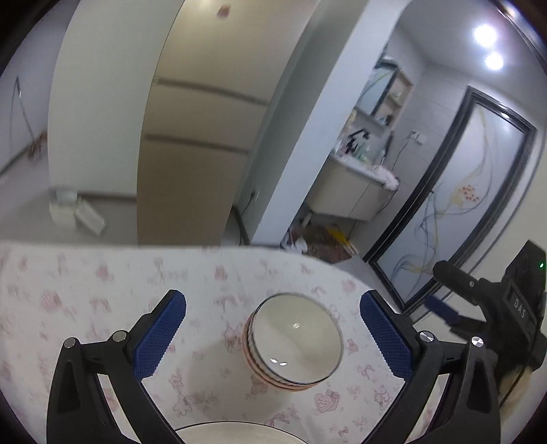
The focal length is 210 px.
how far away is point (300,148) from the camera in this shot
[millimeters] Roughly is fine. Estimated at 1082 millimeters.
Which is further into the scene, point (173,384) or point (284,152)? That would be point (284,152).
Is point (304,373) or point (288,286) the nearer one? That's point (304,373).
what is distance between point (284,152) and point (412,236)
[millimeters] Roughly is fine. Approximately 1375 millimeters.
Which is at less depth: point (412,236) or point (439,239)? The nearer one is point (439,239).
